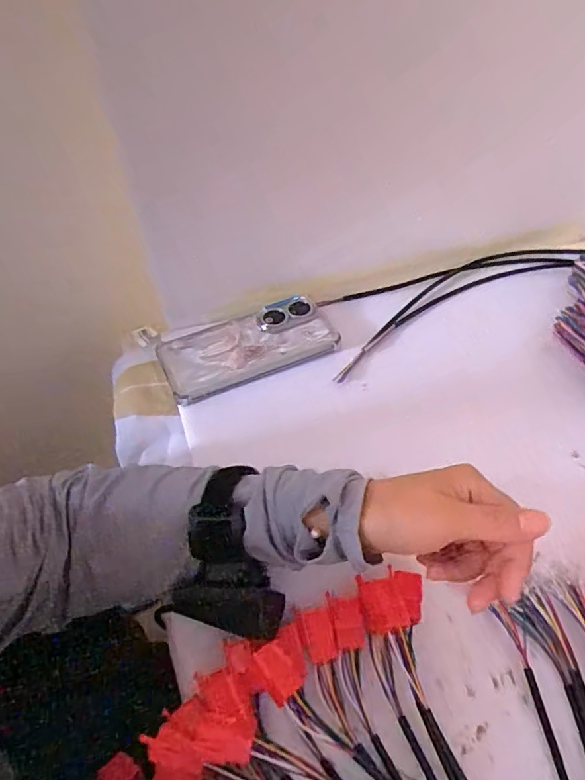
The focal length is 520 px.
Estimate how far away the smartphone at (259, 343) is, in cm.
49.0
